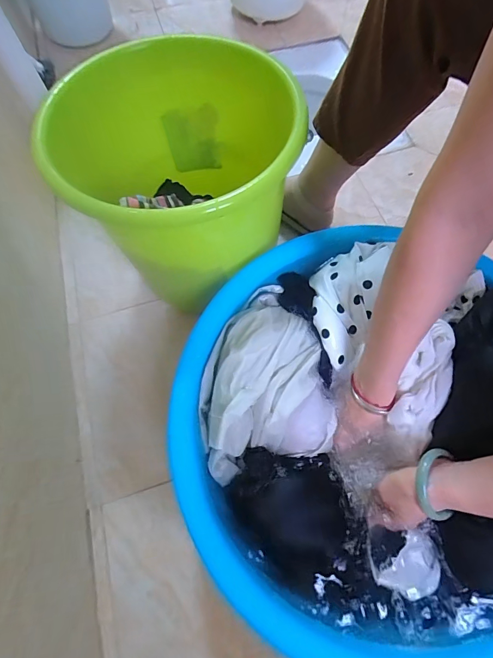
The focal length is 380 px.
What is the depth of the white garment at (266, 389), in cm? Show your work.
Opposite edges: (272, 295), (221, 485)
True span ~ 22.6 cm
Apparent span = sqrt((272 - 221)**2 + (485 - 295)**2) = 197 px
Distance = focal length * true span / apparent span = 380 * 22.6 / 197 = 43.6 cm
